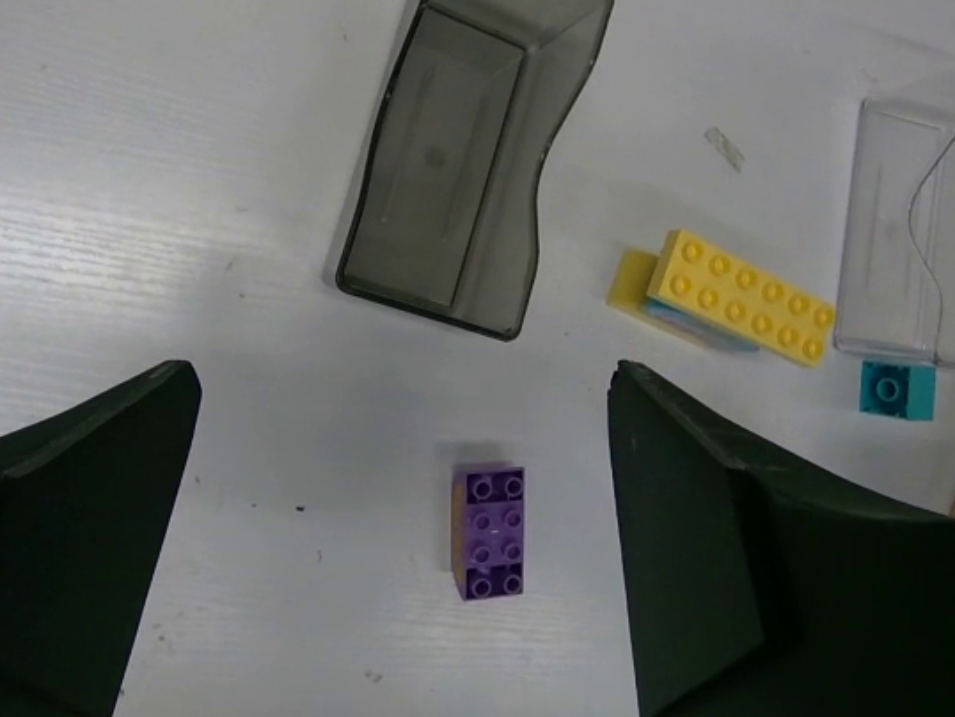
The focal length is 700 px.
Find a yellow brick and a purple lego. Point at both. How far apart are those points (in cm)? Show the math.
Yellow brick: at (702, 279), depth ~ 30.9 cm
Purple lego: at (485, 492), depth ~ 33.3 cm
Offset across the image ~ 13.8 cm
Depth offset = 33.3 - 30.9 = 2.4 cm
Distance = sqrt(offset across the image**2 + depth offset**2) = sqrt(13.8**2 + 2.4**2) = 14.0 cm
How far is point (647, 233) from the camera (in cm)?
37.7
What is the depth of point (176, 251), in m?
0.311
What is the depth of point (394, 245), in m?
0.339
